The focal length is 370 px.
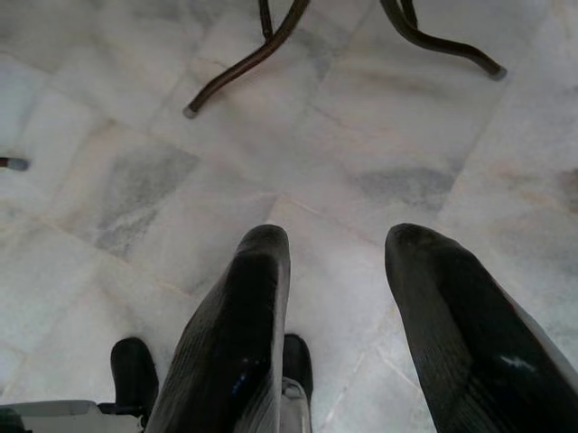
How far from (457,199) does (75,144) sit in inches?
31.47

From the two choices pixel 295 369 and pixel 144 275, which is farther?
pixel 144 275

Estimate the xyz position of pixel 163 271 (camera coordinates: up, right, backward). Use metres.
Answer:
(-0.110, -0.242, -0.694)

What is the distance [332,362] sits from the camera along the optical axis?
2.059 ft

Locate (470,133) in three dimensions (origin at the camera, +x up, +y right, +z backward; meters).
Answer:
(0.158, 0.351, -0.709)

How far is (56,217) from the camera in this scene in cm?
74.2

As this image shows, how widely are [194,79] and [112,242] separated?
1.278ft

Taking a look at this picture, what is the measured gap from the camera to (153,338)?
0.666m

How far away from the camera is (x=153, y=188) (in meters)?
0.738

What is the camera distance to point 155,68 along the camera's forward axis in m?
0.832

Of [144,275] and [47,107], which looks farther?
[47,107]

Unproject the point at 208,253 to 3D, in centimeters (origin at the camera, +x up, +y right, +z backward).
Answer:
(-7.3, -15.6, -69.5)

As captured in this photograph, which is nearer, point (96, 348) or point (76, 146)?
point (96, 348)

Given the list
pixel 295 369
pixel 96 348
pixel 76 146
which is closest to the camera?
pixel 295 369

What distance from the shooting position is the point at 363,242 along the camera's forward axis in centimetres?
67.4

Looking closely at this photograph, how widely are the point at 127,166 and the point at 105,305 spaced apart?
11.07 inches

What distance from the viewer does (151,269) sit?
69.7 cm

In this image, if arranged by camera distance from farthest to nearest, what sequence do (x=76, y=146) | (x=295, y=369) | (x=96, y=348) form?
1. (x=76, y=146)
2. (x=96, y=348)
3. (x=295, y=369)

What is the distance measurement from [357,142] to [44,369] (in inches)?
28.65

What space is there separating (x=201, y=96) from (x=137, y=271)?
0.360m

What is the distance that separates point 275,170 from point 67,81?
0.561m

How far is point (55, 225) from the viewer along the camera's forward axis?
29.05 inches

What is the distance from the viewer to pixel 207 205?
71.8 centimetres
